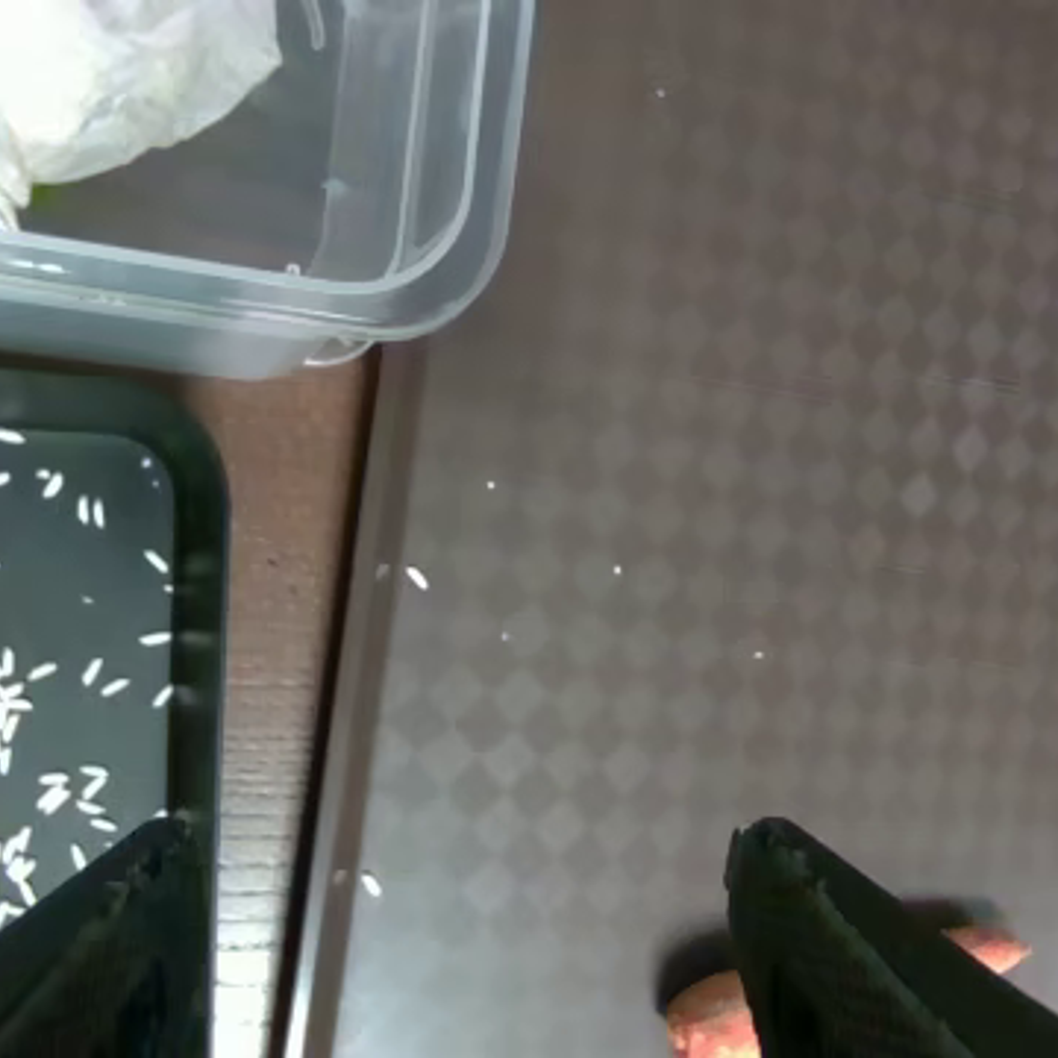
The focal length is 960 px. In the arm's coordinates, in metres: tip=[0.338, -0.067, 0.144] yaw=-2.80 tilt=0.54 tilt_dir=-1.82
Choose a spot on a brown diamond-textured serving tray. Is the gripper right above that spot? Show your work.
Brown diamond-textured serving tray: at (812, 451)
Spot straight below the gripper: (264, 655)
Offset right in the image ≈ 0.159 m
Offset up in the image ≈ 0.056 m
Image right, in the arm's axes = (cos(yaw), sin(yaw)) = (cos(-2.80), sin(-2.80)) = (-0.942, -0.335)
Image up, in the arm's axes = (-sin(yaw), cos(yaw)) = (0.335, -0.942)
Move = offset right × image right + offset up × image up = 0.159 × (-0.942, -0.335) + 0.056 × (0.335, -0.942) = (-0.131, -0.106) m
New position = tip + move = (0.338, -0.067) + (-0.131, -0.106) = (0.207, -0.173) m
Distance to move = √((-0.131)² + (-0.106)²) = 0.169 m
Lined up (within 0.02 m)? 0.169 ≥ 0.02, so no
